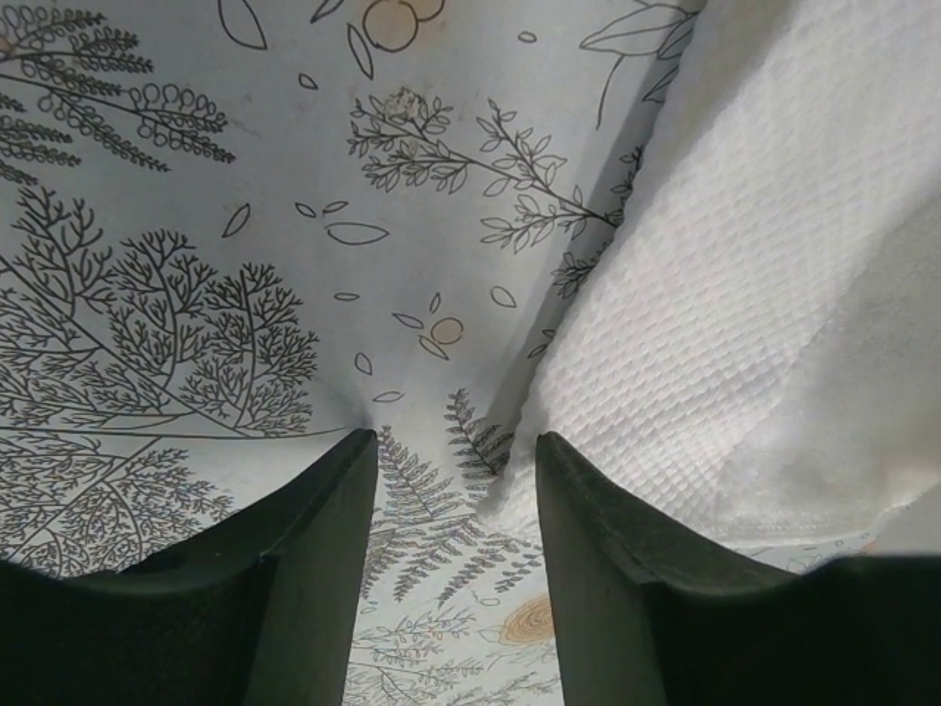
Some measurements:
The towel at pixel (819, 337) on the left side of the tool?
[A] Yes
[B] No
B
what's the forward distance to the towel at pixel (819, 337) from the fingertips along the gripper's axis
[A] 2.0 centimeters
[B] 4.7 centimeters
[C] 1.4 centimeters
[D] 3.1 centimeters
D
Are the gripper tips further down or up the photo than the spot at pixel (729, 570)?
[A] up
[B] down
A
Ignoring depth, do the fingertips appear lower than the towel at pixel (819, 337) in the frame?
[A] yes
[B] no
A
